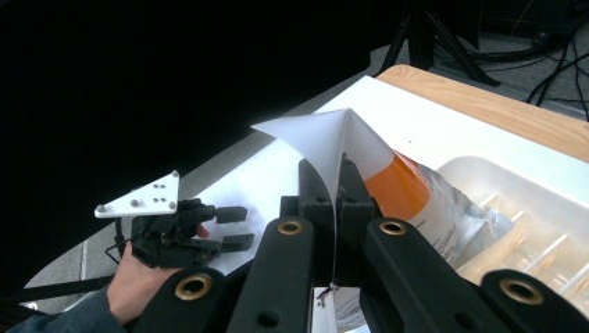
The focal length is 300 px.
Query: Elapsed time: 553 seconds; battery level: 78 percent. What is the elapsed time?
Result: 553 seconds
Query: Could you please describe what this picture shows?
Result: The picture shows a black gripper holding a partly orange package above a table, with another gripper-like device to the left and cables on the floor in the background.
Query: How far away does point 193,236 sit from the point where this was shot in inches? Answer in a sentence.
Result: Relative to the camera, point 193,236 sits at a depth of 15.8 in.
Query: Compute the depth of the tray @ 535,229 in camera coordinates. Measure in inches. Answer in a sentence.
Result: The distance from the camera to the tray @ 535,229 is 9.8 in.
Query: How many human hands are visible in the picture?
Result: One human hand is visible.
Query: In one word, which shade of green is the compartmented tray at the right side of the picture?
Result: White
Query: How far would I have to move to get from the tray @ 535,229 to point 142,139 in a straight line in inches? Answer in a sentence.
Result: Measured in 3D, the distance from the tray @ 535,229 to point 142,139 is 43.3 in.
